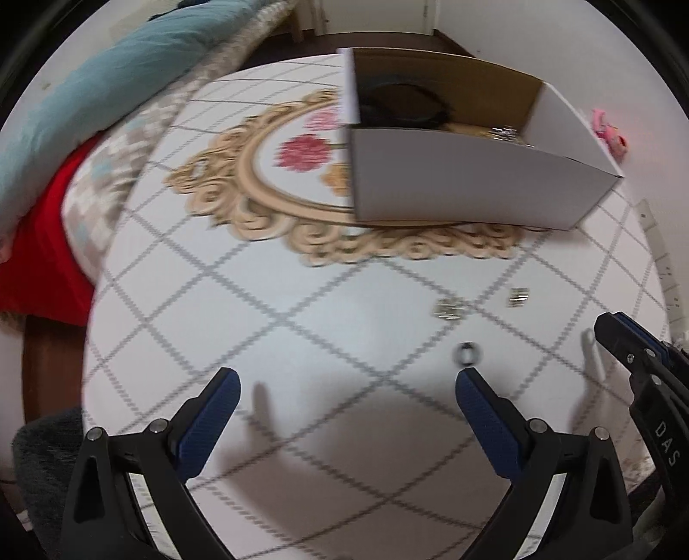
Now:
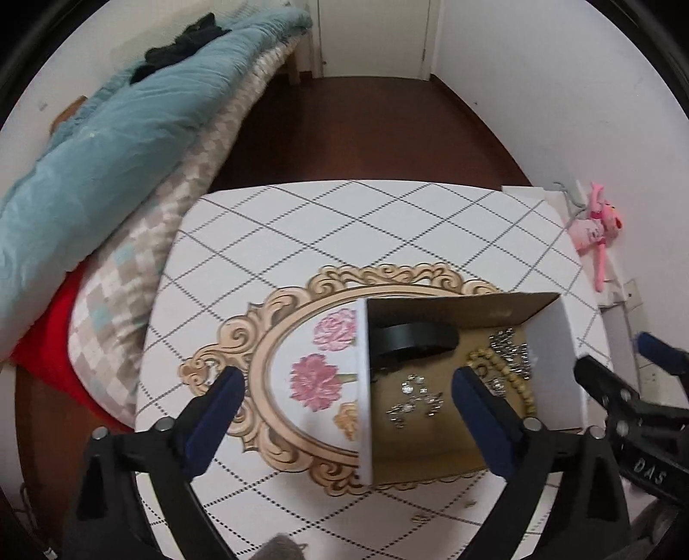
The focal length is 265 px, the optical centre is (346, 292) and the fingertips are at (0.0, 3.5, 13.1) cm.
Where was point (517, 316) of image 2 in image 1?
[511, 116]
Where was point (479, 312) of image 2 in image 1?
[468, 86]
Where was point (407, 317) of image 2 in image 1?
[394, 76]
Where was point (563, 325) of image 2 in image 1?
[564, 108]
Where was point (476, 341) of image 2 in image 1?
[475, 132]
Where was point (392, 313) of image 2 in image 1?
[381, 73]
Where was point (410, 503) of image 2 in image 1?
[428, 283]
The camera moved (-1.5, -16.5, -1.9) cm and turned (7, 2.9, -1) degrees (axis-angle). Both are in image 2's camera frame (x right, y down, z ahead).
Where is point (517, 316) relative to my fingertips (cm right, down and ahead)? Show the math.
Same point in image 1: (511, 116)
Lens distortion: too large to triangulate
Depth by eye ~ 21.1 cm
Right of the camera ~ 16.0 cm
Down from the camera ~ 2.2 cm
Offset = (right, down, depth) - fingertips = (16.0, 2.2, 21.1) - (0.0, 3.5, 13.1) = (16.0, -1.3, 8.0) cm
Would the fingertips close on that exact spot? no
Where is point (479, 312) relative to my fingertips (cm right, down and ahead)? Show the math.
Same point in image 1: (468, 86)
Lens distortion: too large to triangulate
Depth by eye ~ 19.6 cm
Right of the camera ~ 10.8 cm
Down from the camera ~ 1.6 cm
Offset = (right, down, depth) - fingertips = (10.8, 1.6, 19.6) - (0.0, 3.5, 13.1) = (10.8, -1.9, 6.5) cm
Would the fingertips close on that exact spot? no
